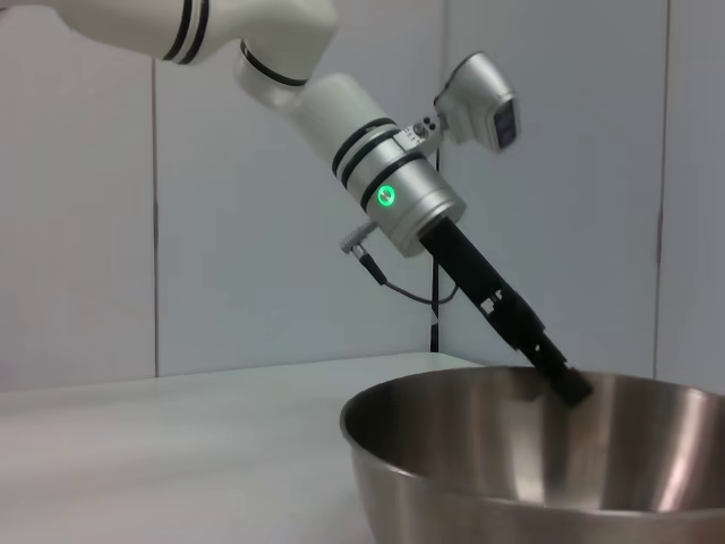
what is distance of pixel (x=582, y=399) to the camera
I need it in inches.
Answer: 16.5 inches
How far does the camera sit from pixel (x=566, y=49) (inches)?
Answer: 29.8 inches
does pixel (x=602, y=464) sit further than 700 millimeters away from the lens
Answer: no
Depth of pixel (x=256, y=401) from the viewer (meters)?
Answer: 0.700 meters
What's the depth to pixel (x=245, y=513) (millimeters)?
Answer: 432 millimeters
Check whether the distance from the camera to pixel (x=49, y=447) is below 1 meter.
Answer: yes
